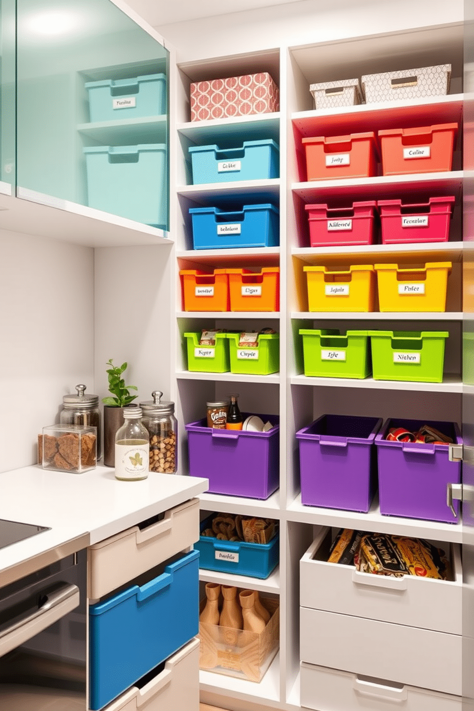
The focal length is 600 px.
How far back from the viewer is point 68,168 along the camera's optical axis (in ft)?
5.59

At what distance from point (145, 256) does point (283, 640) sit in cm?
152

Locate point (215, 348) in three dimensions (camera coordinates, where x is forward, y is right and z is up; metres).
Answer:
(2.27, -0.08, 0.03)

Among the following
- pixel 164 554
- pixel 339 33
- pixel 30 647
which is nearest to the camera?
pixel 30 647

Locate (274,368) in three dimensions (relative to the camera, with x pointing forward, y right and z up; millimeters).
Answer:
(2309, 145, -51)

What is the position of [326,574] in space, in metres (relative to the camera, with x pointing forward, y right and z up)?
(2.04, 0.30, -0.75)

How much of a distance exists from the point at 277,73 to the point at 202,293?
0.94 metres

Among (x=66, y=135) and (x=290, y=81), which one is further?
(x=290, y=81)

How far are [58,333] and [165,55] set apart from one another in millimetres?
1097

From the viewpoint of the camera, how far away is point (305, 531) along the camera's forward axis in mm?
2453

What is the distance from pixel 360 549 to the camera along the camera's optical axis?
7.06ft

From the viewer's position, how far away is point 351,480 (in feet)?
6.84

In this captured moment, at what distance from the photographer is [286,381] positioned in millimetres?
2160

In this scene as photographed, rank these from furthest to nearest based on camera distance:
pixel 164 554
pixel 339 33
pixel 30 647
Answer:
pixel 339 33
pixel 164 554
pixel 30 647

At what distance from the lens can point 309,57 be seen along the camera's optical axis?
7.16 feet

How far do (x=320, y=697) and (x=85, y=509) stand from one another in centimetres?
116

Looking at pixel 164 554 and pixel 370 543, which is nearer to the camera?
pixel 164 554

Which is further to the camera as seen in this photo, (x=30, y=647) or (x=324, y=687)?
(x=324, y=687)

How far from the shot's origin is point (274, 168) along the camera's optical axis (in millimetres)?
2238

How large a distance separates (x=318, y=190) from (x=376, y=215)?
28 centimetres

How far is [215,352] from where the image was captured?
89.5 inches

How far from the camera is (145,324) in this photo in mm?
2338

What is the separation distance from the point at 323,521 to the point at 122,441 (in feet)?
2.49
